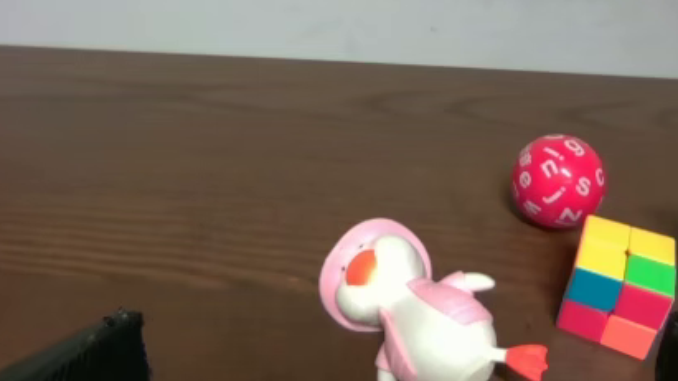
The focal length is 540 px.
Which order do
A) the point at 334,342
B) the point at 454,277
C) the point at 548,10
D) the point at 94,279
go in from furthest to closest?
the point at 548,10 → the point at 94,279 → the point at 334,342 → the point at 454,277

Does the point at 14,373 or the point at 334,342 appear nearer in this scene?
the point at 14,373

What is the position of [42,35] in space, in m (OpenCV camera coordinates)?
(-0.332, -0.175, 0.625)

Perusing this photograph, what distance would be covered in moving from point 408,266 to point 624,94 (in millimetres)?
396

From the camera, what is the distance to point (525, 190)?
13.71 inches

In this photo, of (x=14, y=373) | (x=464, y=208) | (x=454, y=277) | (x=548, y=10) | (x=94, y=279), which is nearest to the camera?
(x=14, y=373)

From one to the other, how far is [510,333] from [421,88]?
1.024 feet

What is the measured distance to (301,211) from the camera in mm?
391

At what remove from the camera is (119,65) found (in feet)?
1.970

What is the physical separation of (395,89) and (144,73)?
10.52 inches

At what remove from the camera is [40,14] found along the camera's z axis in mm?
609

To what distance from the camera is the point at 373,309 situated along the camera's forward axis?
274mm

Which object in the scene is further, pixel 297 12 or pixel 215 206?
pixel 297 12

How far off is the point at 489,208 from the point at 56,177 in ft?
1.077

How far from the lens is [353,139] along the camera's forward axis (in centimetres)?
47.1

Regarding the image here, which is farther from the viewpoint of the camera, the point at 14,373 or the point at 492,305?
the point at 492,305

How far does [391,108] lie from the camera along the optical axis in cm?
51.5

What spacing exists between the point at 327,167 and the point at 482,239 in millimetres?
140

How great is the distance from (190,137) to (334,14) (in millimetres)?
210

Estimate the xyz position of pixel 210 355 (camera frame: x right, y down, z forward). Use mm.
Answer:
(-66, 86, 296)

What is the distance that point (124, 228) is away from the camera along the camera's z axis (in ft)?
1.249

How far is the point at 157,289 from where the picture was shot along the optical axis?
0.335 metres

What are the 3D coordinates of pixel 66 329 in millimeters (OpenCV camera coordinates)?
(-147, 75, 314)
